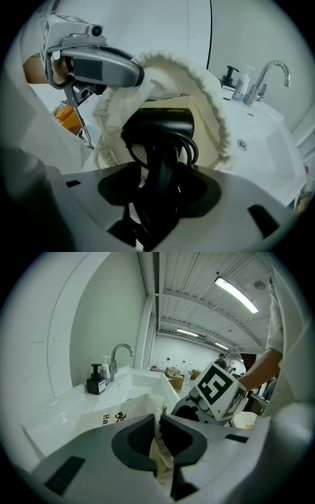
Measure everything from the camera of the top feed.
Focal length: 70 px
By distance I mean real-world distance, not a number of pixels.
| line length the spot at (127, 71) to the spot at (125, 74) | 0.3 cm |
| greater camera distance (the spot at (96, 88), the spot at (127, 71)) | The spot at (96, 88) |
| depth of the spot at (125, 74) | 5.6 cm |
